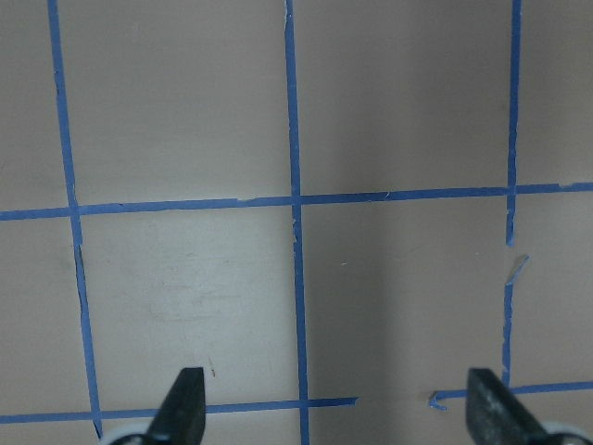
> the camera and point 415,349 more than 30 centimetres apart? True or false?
True.
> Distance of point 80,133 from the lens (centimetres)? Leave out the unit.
45.5
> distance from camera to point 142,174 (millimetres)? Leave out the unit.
463
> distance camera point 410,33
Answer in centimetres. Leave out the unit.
45.4
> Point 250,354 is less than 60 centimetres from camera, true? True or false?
True.
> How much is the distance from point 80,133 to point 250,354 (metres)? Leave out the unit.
0.306
